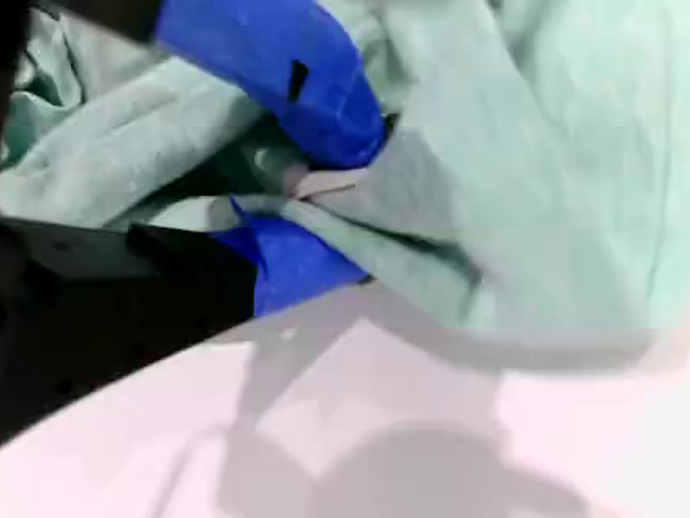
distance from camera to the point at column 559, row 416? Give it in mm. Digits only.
116
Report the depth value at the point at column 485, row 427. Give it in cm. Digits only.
12.4
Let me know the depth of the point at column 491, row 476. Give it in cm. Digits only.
12.1
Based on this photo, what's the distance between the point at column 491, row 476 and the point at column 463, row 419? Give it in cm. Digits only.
1.2
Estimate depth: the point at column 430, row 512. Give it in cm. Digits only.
12.7
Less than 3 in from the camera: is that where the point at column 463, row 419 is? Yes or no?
No
